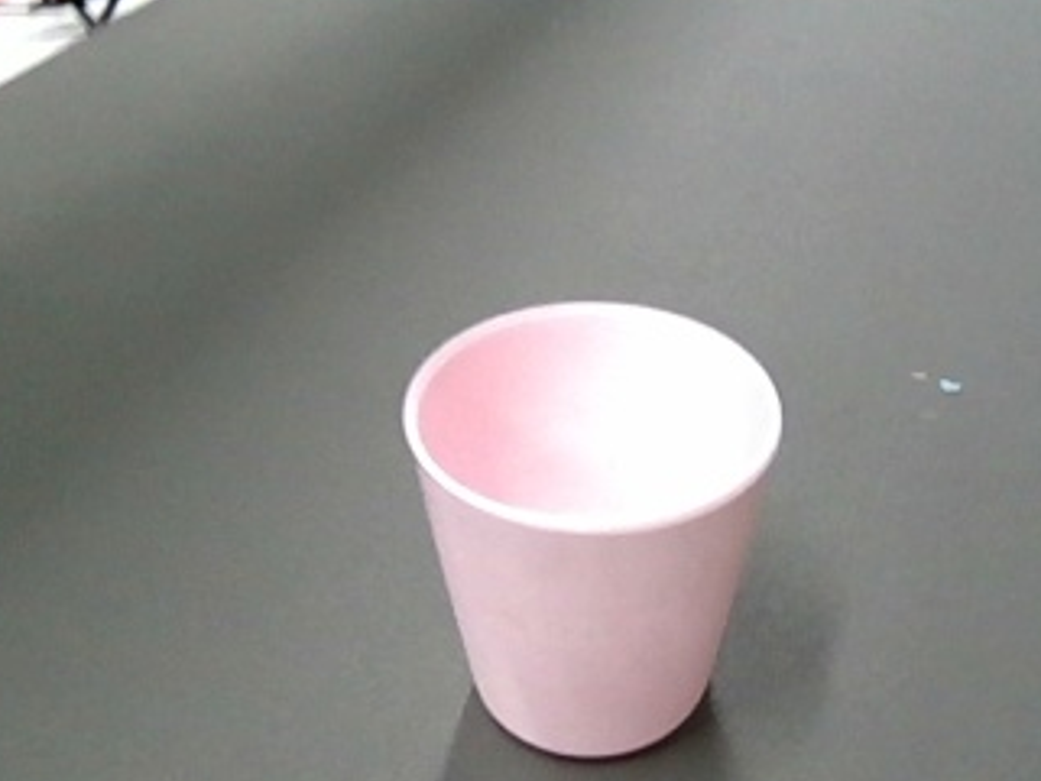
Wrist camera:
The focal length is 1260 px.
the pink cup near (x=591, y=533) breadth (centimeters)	6.7
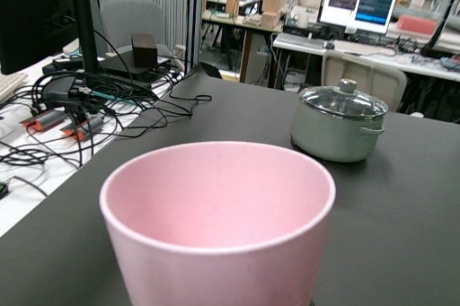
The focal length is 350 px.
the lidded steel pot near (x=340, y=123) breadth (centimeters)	23.1
